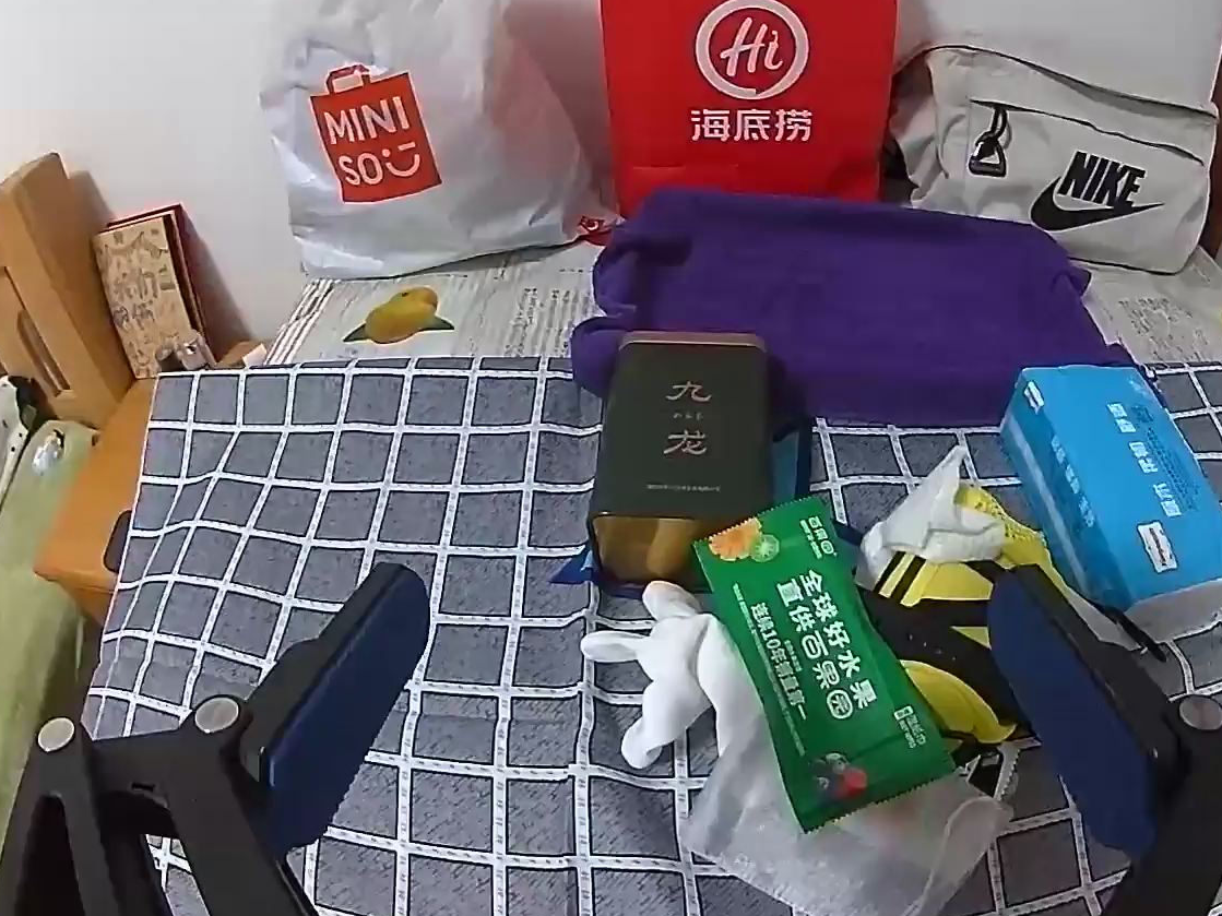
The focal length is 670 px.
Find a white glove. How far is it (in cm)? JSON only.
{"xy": [666, 666], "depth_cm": 23.0}
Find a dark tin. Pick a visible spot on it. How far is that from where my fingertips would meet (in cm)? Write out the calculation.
Where the fingertips would meet: at (708, 554), depth: about 13.1 cm
Dark tin: at (684, 450), depth: about 29.7 cm
Forward = object depth - fingertip depth = 29.7 - 13.1 = 16.6 cm
Right of the fingertips: about -1.1 cm
Down from the fingertips: about -0.3 cm
Total distance = sqrt(forward^2 + right^2 + down^2) = sqrt(16.6^2 + (-1.1)^2 + (-0.3)^2) = 16.6 cm
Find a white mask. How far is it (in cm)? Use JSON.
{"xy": [829, 856], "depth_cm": 19.8}
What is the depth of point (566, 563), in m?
0.321
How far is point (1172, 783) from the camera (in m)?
0.053
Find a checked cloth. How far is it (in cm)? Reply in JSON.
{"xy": [336, 495], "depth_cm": 34.3}
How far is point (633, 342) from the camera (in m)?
0.352
